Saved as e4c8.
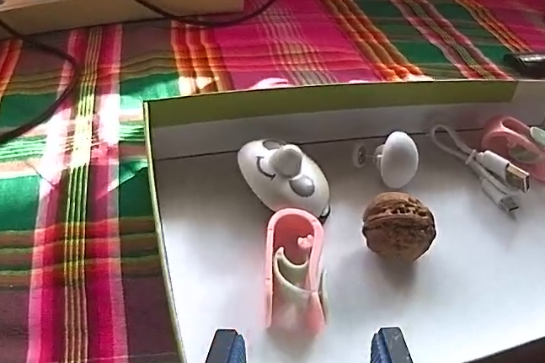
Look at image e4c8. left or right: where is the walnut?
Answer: right
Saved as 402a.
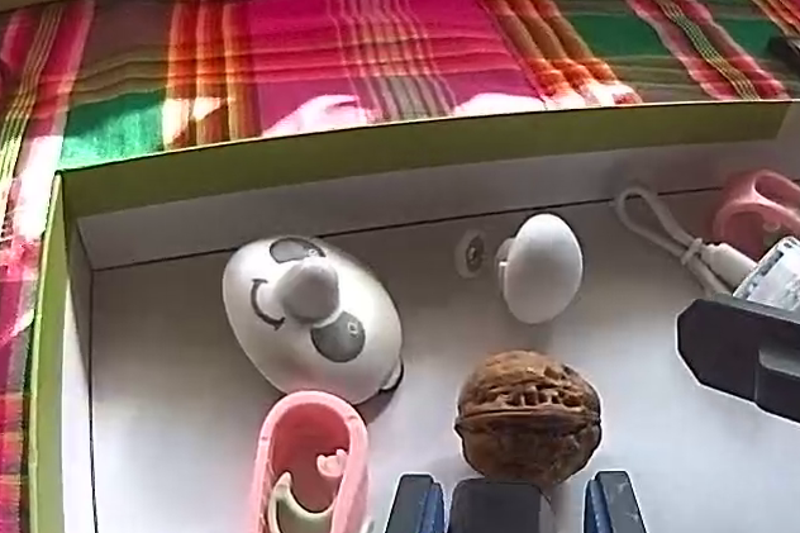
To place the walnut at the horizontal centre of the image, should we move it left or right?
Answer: left
